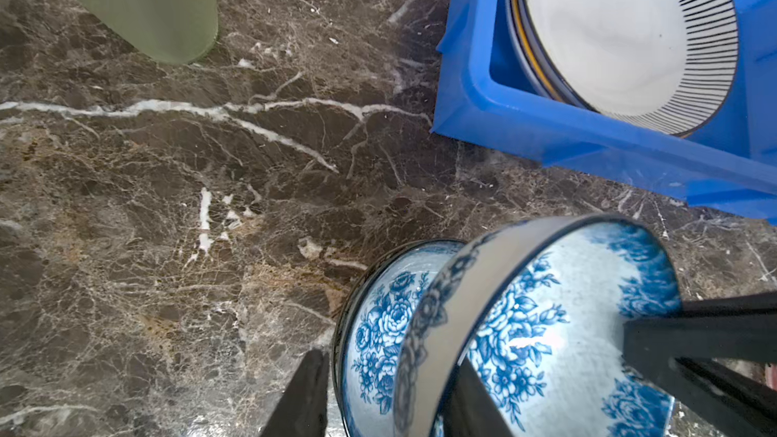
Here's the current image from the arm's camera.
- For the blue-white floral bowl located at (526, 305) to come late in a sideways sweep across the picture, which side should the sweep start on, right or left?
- Left.
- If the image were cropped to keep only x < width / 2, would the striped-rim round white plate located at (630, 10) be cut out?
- Yes.
